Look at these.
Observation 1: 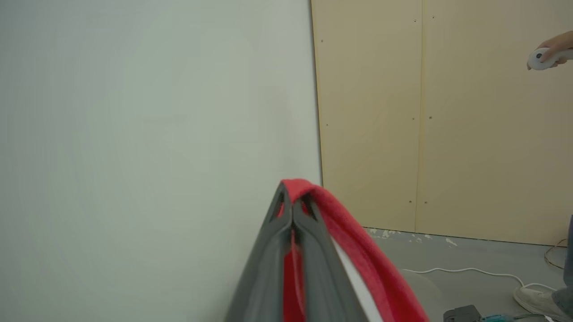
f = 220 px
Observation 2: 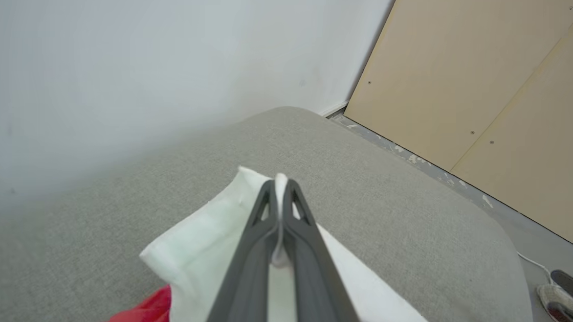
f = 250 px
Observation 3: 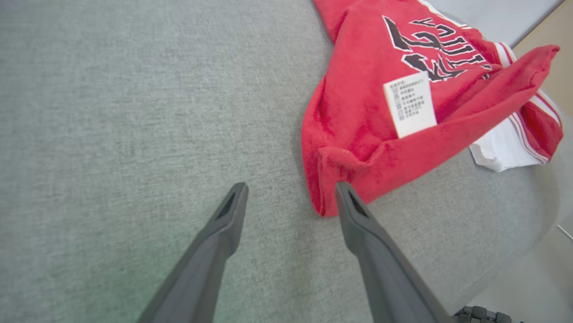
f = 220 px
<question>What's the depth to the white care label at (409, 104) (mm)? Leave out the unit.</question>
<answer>122</answer>
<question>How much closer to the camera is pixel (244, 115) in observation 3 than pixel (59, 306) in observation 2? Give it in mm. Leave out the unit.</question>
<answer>26</answer>
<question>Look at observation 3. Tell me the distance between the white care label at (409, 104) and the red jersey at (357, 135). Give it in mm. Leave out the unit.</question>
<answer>32</answer>
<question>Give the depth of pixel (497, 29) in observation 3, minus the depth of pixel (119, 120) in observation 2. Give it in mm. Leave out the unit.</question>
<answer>451</answer>
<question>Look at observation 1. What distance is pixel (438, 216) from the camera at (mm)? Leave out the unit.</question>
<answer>761</answer>
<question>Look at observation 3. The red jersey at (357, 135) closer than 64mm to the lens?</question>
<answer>no</answer>
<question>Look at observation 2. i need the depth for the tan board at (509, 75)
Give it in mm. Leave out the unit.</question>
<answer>863</answer>
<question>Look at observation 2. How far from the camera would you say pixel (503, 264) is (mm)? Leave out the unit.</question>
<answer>343</answer>
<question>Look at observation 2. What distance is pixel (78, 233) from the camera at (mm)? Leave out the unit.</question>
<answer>205</answer>
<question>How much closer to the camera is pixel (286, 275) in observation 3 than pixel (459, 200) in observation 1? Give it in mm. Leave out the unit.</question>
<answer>618</answer>
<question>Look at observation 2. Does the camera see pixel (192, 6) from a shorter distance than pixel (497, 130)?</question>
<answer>yes</answer>
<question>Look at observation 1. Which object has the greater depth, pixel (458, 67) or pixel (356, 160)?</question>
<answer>pixel (356, 160)</answer>
